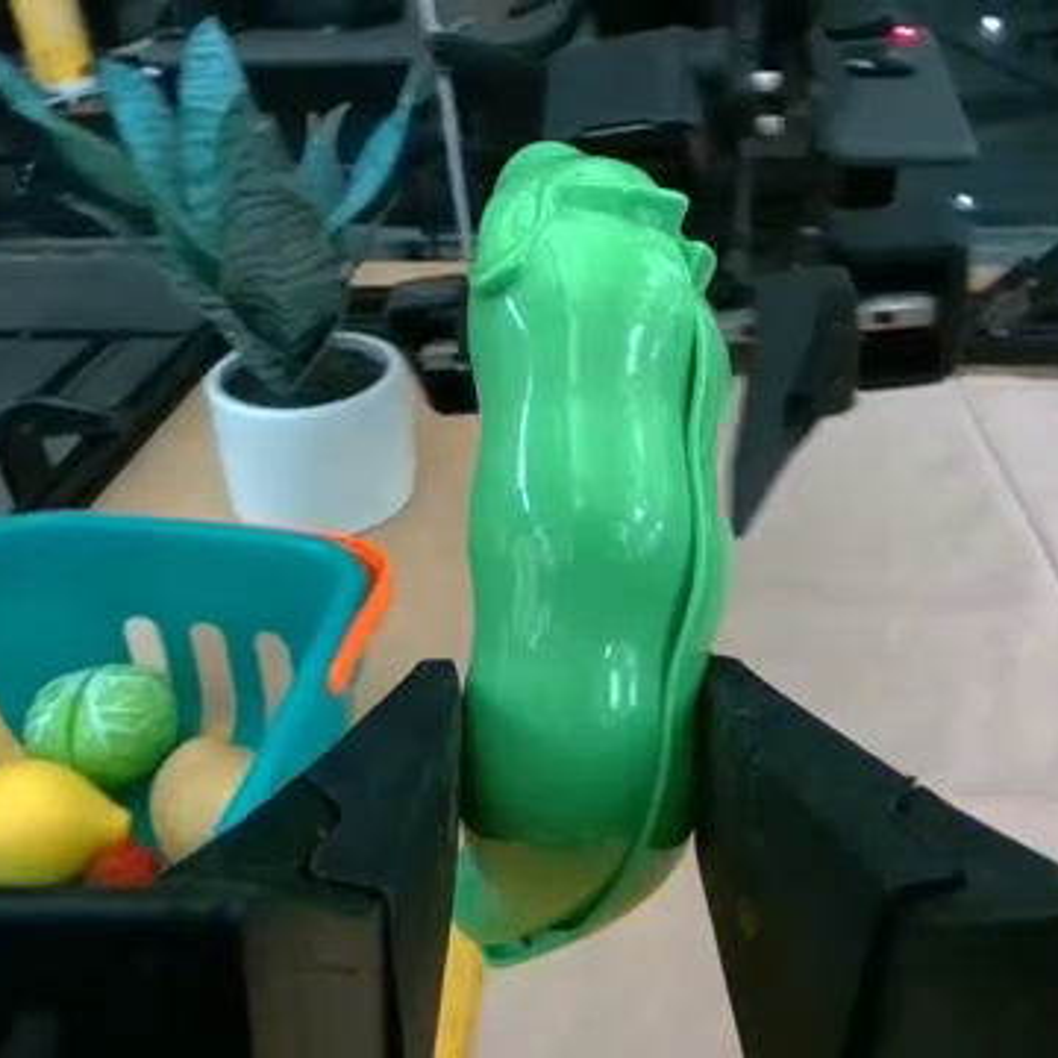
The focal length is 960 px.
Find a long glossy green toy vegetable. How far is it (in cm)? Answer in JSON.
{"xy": [595, 339], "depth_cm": 9.7}
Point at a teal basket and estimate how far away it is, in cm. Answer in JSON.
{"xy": [16, 601], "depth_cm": 33.9}
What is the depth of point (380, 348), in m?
0.49
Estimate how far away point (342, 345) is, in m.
0.49
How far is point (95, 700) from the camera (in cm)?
33.0
